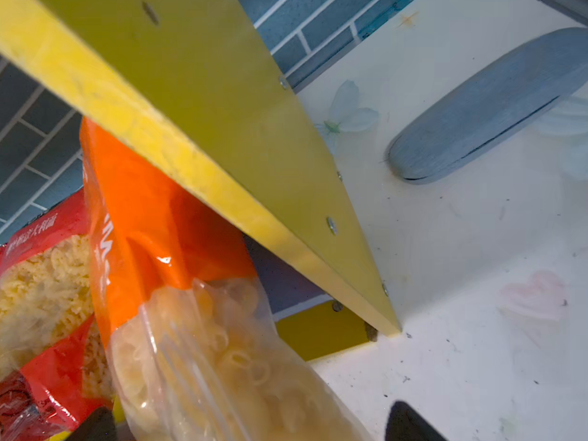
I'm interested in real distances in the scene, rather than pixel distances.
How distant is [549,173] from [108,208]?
320mm

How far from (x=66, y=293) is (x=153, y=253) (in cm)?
16.0

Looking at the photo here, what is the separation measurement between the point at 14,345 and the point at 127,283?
0.592 ft

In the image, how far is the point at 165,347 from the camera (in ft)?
0.33

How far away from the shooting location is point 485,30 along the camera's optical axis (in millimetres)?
366

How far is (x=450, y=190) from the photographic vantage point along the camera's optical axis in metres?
0.31

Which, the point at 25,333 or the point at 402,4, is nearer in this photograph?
the point at 25,333

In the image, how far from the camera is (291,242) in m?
0.12

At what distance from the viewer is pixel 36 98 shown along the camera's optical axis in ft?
1.18

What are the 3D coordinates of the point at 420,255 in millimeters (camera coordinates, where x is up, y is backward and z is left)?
(-30, -299, -107)

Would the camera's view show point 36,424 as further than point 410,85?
No

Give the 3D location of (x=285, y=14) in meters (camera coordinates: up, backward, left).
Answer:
(0.236, -0.405, 0.013)

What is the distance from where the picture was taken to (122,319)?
4.30 inches

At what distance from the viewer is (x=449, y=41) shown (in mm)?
379

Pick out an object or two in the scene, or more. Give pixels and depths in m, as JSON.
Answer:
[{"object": "orange bag", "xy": [158, 236], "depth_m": 0.119}]

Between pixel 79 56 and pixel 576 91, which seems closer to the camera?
pixel 79 56

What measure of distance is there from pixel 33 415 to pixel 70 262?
10.7 centimetres

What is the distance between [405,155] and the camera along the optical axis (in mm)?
310
